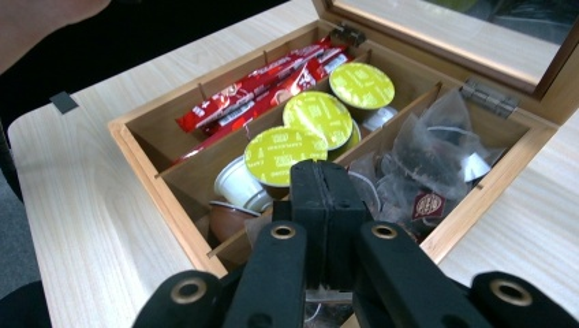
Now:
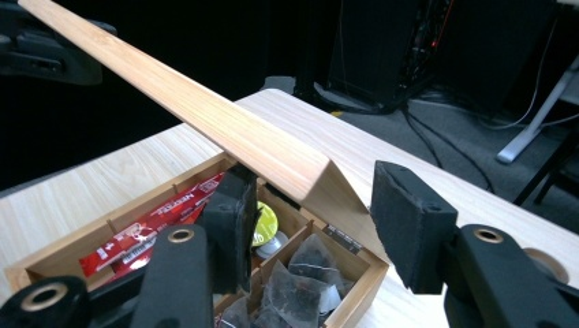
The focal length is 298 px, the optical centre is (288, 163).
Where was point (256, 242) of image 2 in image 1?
[368, 105]
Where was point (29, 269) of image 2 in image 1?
[129, 127]
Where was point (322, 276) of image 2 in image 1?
[460, 143]
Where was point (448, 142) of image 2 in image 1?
hidden
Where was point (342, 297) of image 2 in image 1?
[490, 164]
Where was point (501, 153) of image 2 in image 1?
out of view
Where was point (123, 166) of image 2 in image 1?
[197, 56]
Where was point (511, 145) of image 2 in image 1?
out of view
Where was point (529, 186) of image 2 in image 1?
out of view
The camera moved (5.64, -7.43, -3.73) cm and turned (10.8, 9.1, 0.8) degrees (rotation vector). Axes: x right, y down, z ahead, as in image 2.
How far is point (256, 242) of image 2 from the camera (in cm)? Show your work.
Same point in image 1: (368, 105)
Lens distortion: small
Corrected for the turn = (368, 105) rotated by (-10.8, -9.1, -0.8) degrees = (317, 162)
Parallax in y = 162 - 242 = -80 px
Pixels from centre = 162 - 163 = -1 px
Depth = (focal length · move down - pixels from centre · move ahead) / parallax = (298 · (-7.43) - (-1) · (-3.73)) / (-80) = (-2214.14 - 3.73) / (-80) = -2217.87 / (-80) = 27.7 cm
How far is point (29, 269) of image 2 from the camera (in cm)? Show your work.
Same point in image 1: (129, 127)
Lens distortion: small
Corrected for the turn = (129, 127) rotated by (-10.8, -9.1, -0.8) degrees = (63, 185)
Parallax in y = 185 - 269 = -84 px
Pixels from centre = 185 - 163 = 22 px
Depth = (focal length · move down - pixels from centre · move ahead) / parallax = (298 · (-7.43) - 22 · (-3.73)) / (-84) = (-2214.14 - (-82.06)) / (-84) = -2132.08 / (-84) = 25.4 cm
